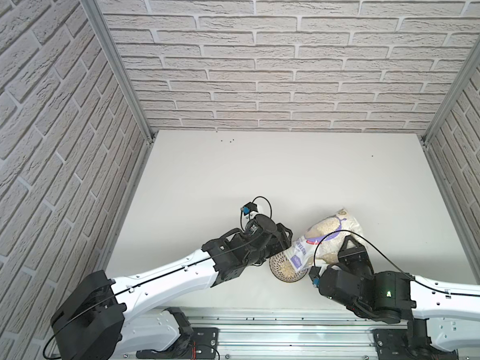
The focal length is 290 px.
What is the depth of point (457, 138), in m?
1.073
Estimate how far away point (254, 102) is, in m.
1.128
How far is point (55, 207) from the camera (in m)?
0.731
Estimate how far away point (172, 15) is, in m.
0.886
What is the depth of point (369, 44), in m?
0.951
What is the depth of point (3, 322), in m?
0.598
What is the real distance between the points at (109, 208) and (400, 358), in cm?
96.4
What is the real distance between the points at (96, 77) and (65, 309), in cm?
70.8
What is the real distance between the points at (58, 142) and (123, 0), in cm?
45.2
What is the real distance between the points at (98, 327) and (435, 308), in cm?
52.3
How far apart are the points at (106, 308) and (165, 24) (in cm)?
79.6
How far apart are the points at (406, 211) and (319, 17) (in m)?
0.707
